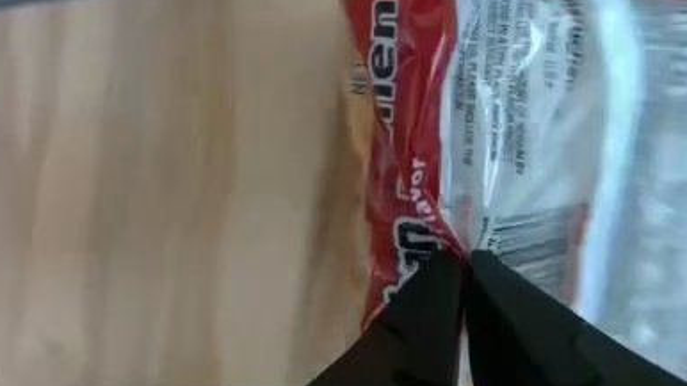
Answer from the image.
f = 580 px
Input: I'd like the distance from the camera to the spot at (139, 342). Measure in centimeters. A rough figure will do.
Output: That's 15 centimeters.
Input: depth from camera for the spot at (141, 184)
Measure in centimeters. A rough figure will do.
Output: About 14 centimeters.
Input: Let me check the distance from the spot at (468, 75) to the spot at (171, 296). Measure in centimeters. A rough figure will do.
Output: Close to 9 centimeters.
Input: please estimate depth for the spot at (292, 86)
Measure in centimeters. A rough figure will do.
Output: Maybe 14 centimeters.
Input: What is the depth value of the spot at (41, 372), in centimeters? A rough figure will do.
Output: About 14 centimeters from the camera.
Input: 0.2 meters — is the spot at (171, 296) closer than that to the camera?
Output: yep
